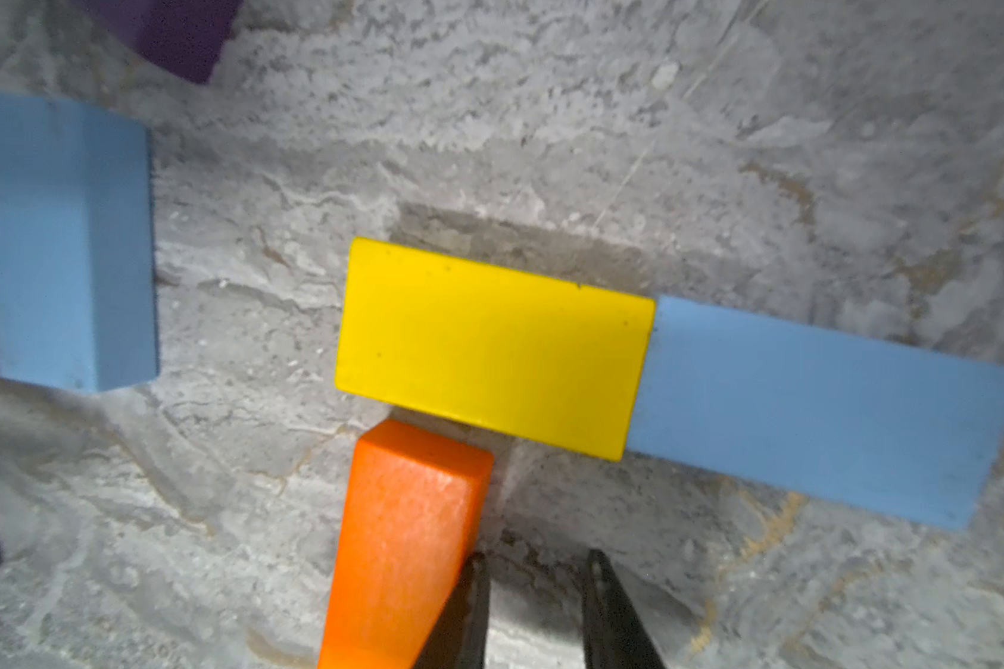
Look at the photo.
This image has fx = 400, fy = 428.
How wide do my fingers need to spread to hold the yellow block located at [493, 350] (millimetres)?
28
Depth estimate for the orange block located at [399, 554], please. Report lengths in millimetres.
85
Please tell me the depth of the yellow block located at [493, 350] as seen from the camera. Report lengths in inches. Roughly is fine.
3
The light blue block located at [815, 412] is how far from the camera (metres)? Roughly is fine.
0.07
